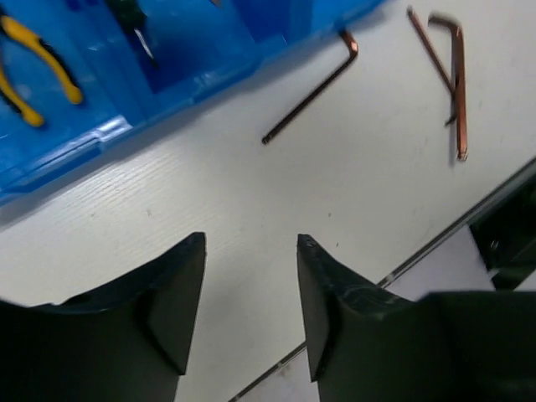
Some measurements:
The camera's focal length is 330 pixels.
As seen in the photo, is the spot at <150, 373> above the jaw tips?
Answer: no
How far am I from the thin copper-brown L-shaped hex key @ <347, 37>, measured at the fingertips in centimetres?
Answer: 31.1 cm
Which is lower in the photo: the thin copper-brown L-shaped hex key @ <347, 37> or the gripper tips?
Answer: the gripper tips
